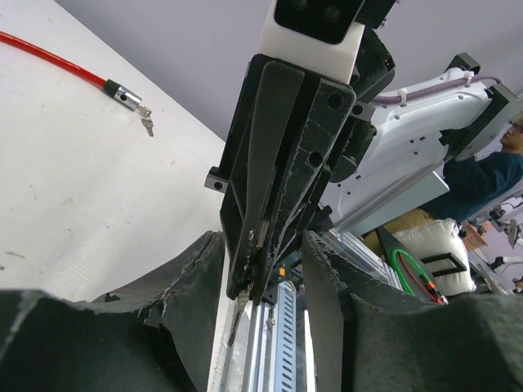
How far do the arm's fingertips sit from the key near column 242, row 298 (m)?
The key near column 242, row 298 is 0.031 m away.
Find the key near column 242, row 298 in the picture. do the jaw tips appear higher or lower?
The jaw tips are higher in the picture.
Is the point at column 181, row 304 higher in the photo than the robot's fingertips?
No.
